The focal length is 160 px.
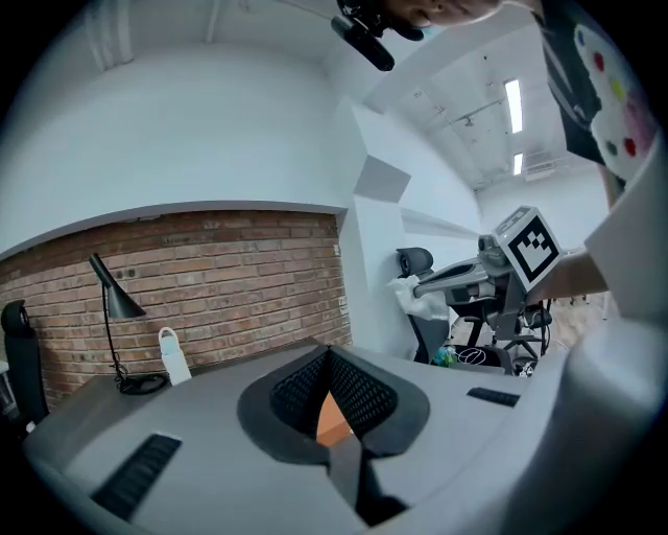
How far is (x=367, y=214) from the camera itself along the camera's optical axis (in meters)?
0.864

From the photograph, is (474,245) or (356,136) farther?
(474,245)

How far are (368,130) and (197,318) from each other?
129.8 centimetres

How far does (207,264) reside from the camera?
1.950ft

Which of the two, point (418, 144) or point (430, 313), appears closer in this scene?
point (430, 313)

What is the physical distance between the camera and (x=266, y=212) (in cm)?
75.5

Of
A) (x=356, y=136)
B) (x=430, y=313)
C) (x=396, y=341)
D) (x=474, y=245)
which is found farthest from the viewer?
(x=474, y=245)

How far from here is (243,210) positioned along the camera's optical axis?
2.273 ft

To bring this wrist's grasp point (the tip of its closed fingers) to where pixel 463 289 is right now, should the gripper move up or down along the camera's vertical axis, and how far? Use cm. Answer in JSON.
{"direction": "up", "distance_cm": 2.7}

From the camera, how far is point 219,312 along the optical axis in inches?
23.81

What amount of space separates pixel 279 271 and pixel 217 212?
1.367 feet

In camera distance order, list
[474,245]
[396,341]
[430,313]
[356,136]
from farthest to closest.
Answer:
1. [474,245]
2. [396,341]
3. [356,136]
4. [430,313]

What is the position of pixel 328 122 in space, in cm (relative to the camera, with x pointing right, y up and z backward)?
(-3.5, 100.0, -85.8)

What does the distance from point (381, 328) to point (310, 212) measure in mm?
784

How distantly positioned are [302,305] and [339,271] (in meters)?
0.312

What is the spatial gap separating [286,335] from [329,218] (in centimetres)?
72.1

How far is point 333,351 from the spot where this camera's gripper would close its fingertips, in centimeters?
1.3

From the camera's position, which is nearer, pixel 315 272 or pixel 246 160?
pixel 246 160

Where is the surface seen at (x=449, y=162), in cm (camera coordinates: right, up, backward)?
(250.9, 228.5, -257.5)

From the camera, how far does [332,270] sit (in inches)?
36.99

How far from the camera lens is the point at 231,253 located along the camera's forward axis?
65.6cm

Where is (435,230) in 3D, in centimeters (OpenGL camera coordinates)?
(137.4, 50.4, -187.1)

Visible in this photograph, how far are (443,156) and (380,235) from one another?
10.402ft

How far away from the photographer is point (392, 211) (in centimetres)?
99.4

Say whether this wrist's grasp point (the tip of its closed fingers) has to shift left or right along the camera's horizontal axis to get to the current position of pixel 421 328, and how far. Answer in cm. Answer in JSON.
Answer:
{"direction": "right", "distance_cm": 44.4}

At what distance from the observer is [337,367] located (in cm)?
9.5

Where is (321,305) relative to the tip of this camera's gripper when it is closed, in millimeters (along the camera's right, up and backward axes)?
(-73, -162, -772)
